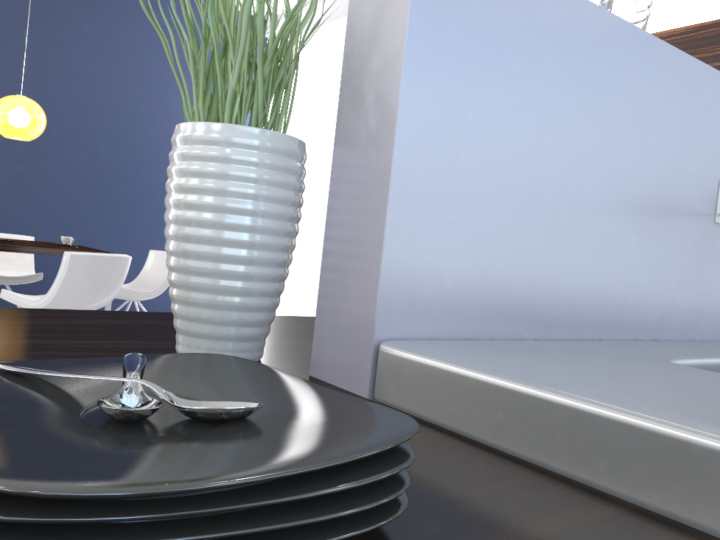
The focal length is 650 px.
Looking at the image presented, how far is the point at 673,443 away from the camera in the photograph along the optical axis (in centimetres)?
37

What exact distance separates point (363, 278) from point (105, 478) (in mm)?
407

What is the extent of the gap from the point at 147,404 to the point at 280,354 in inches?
16.9

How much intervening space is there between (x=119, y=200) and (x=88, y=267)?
118 inches

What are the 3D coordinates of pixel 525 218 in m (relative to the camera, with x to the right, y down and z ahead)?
(0.18, -0.06, 0.71)

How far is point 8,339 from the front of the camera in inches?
27.3

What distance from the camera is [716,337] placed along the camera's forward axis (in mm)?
1000

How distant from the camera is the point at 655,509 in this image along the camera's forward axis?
1.25 feet

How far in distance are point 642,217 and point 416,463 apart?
570 millimetres

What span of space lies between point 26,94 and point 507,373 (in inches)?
263

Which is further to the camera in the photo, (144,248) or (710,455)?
(144,248)

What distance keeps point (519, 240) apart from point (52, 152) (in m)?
6.45

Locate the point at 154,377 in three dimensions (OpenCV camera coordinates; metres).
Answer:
(-0.13, 0.07, 0.41)

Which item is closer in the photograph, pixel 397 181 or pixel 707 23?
pixel 397 181

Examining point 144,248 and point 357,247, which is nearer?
point 357,247

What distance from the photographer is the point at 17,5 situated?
597cm

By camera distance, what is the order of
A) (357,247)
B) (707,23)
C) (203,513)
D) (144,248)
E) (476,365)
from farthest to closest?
1. (144,248)
2. (707,23)
3. (357,247)
4. (476,365)
5. (203,513)

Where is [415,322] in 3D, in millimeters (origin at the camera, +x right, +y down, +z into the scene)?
(53, 50, 627)

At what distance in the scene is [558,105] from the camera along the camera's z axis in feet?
2.39

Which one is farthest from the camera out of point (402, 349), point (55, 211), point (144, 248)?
point (144, 248)

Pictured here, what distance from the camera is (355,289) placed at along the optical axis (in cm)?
62

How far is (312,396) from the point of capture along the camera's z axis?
0.39 m

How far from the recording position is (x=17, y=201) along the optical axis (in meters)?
6.11
